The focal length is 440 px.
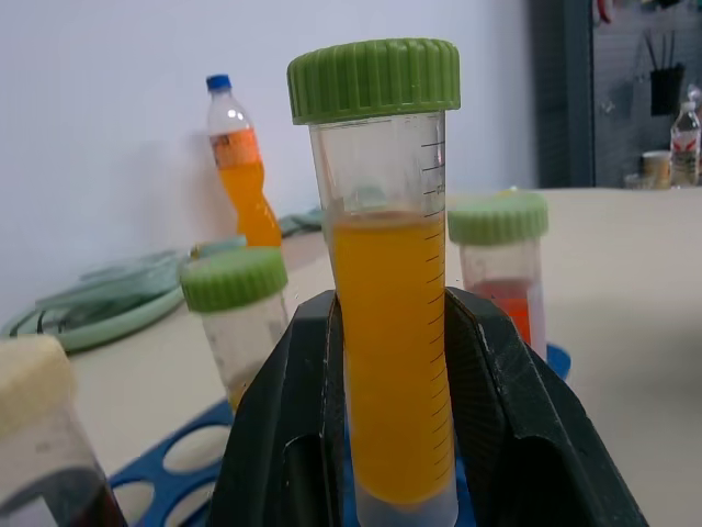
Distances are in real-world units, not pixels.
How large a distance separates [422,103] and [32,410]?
0.100 m

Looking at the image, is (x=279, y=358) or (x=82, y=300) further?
(x=82, y=300)

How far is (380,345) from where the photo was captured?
0.092 m

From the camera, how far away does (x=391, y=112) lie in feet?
0.246

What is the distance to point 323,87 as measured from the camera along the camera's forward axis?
7.5 cm

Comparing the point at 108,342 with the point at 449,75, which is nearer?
the point at 449,75

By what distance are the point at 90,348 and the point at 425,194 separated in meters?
0.437

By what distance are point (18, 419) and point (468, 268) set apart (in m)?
0.132

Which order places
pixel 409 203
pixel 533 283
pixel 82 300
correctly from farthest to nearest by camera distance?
1. pixel 82 300
2. pixel 533 283
3. pixel 409 203

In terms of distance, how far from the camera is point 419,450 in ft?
0.329

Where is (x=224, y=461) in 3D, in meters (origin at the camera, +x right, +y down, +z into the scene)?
(-0.017, 0.027, 0.058)

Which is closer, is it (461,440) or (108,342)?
(461,440)

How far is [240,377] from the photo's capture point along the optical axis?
0.142 meters

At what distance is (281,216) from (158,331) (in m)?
0.336

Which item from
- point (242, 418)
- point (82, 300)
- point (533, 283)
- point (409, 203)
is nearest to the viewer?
point (242, 418)

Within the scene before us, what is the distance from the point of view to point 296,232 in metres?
0.706

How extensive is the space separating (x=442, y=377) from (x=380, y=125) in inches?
2.19

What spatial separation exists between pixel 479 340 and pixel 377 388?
0.031m

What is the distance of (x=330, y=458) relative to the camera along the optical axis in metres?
0.061

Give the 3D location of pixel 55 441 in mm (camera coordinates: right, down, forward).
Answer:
(-65, 39, 94)

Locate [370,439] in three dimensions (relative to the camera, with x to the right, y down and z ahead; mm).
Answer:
(5, 42, 103)

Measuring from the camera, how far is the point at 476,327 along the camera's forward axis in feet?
0.253

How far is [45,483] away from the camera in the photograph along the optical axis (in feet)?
0.302
